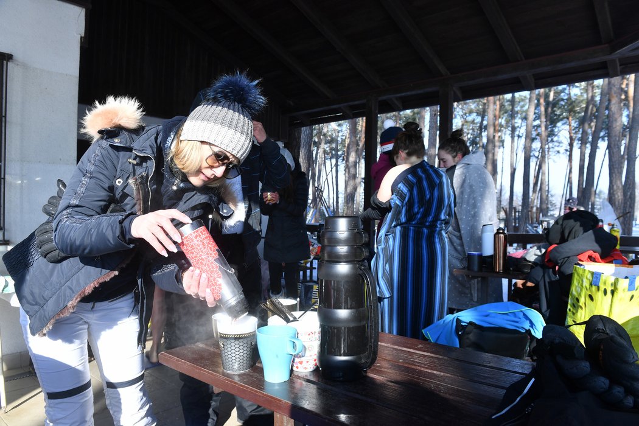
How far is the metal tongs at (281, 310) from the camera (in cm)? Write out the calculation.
Edge pixels: (267, 299), (290, 322)
Physical size ≈ 11.4 cm
Apparent size = √((290 - 267)² + (322 - 299)²) = 33 px
Focal length ≈ 410 px
Depth = focal length · physical size / apparent size = 410 · 11.4 / 33 = 141.6 cm
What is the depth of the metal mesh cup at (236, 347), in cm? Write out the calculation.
Edge pixels: (237, 319), (237, 374)
Physical size ≈ 16.7 cm
Apparent size = 374 - 319 = 55 px
Depth = focal length · physical size / apparent size = 410 · 16.7 / 55 = 124.5 cm
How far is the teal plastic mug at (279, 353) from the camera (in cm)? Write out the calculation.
Edge pixels: (279, 325), (279, 383)
Physical size ≈ 16.6 cm
Apparent size = 383 - 325 = 58 px
Depth = focal length · physical size / apparent size = 410 · 16.6 / 58 = 117.3 cm
